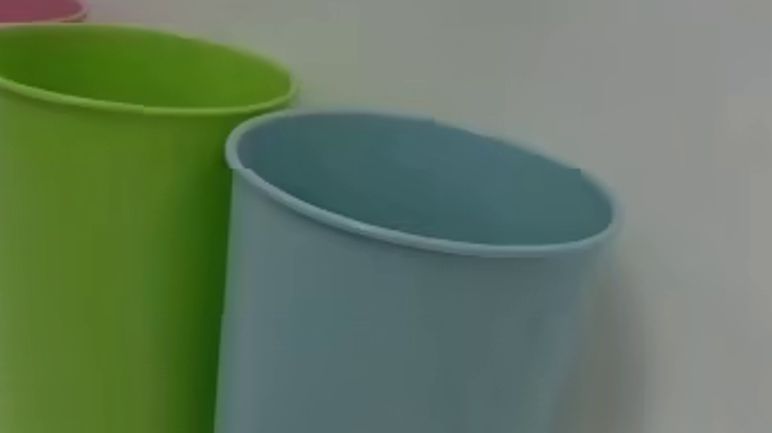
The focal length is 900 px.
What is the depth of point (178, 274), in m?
0.427
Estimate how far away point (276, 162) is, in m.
0.408
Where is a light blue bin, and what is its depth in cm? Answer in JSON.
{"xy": [392, 352], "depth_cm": 32.5}
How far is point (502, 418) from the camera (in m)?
0.354
